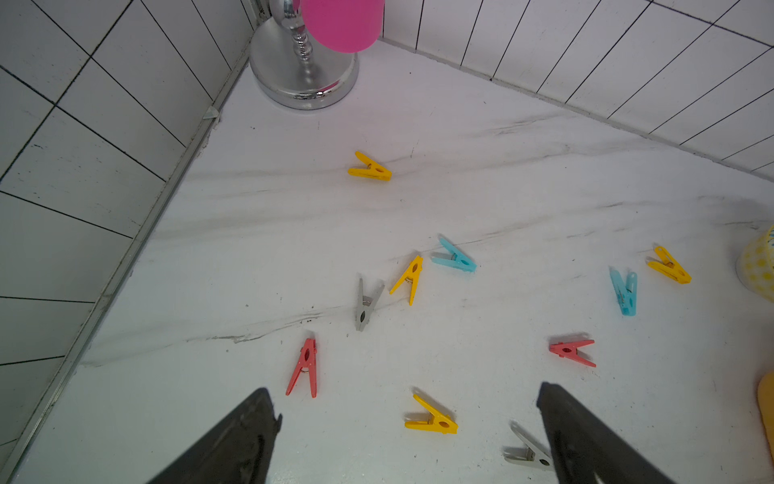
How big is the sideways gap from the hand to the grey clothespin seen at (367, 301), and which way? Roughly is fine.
Left by 0.04m
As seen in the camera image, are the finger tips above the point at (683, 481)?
Yes
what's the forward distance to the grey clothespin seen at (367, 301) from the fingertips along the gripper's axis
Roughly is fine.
About 0.20m
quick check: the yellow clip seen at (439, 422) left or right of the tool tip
Right
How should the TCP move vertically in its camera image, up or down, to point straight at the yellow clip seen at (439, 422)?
Down
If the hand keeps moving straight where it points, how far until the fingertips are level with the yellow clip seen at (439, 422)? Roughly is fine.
About 0.12m
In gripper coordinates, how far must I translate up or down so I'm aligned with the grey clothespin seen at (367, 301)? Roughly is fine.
Down by 0.12m
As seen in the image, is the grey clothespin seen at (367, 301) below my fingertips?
No
